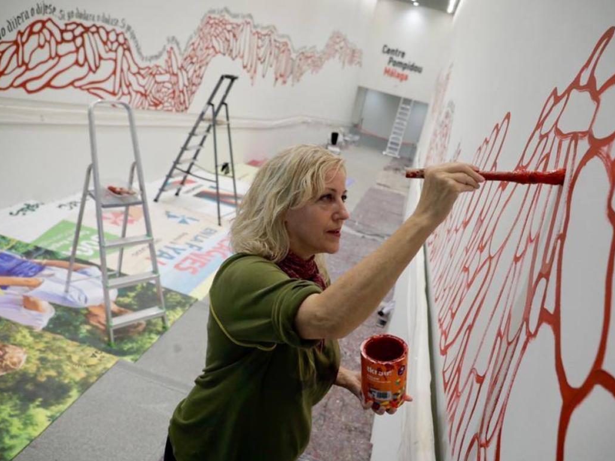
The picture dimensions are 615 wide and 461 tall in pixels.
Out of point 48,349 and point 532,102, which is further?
point 48,349

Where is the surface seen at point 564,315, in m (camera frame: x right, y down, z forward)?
(0.43, 0.14, 0.68)

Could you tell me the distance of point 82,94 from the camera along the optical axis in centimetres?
431

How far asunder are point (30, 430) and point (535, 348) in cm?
235

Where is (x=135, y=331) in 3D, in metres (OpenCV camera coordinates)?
(-1.19, 0.70, 3.01)

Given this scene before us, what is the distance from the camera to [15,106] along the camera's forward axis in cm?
371

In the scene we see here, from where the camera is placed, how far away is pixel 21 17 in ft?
11.5

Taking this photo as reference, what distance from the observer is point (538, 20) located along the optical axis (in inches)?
52.4

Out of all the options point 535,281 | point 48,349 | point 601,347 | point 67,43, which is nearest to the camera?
point 601,347

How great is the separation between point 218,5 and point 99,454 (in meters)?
5.50

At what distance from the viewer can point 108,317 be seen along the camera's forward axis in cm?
279

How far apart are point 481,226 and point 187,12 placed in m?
5.04

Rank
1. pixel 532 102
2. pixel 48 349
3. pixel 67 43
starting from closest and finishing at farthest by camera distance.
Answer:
1. pixel 532 102
2. pixel 48 349
3. pixel 67 43

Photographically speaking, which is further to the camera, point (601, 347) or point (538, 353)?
point (538, 353)

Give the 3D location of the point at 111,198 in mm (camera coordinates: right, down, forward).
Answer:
(-1358, -222, 3017)

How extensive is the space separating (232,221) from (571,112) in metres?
1.09

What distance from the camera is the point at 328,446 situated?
248 cm

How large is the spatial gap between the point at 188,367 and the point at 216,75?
4.86 meters

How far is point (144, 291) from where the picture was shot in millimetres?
3456

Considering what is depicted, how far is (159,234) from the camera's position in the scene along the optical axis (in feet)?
14.9

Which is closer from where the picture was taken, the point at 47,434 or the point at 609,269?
the point at 609,269

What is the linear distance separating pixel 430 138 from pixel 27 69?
5.11 m

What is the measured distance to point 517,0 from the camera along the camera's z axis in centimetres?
183
